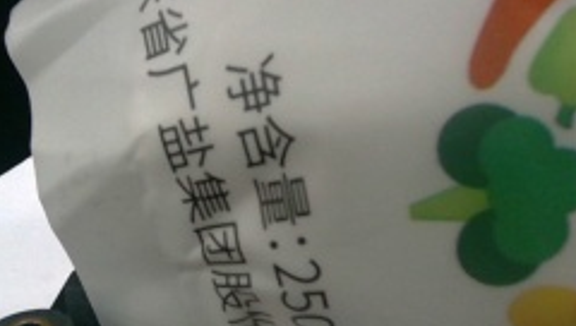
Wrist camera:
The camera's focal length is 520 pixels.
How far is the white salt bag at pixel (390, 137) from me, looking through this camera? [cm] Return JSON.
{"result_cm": 5.7}

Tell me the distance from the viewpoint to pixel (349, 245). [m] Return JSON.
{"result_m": 0.061}

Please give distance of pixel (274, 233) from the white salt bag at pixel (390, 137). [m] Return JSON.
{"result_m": 0.017}

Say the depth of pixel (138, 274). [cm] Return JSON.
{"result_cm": 6.6}

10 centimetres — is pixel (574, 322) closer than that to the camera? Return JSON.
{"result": true}

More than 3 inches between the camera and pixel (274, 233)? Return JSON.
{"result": false}

